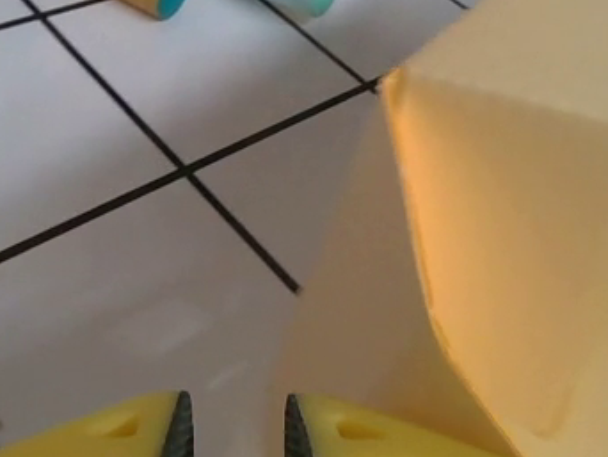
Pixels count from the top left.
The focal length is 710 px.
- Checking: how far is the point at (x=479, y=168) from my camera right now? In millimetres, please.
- Approximately 101 millimetres.
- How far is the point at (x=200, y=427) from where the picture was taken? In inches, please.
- Approximately 7.4 inches.
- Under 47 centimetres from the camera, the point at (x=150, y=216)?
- Yes.
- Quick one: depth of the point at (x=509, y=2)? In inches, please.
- Approximately 4.7 inches.
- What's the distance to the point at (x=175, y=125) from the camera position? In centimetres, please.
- Approximately 25.7 centimetres.
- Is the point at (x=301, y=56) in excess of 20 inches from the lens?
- No.
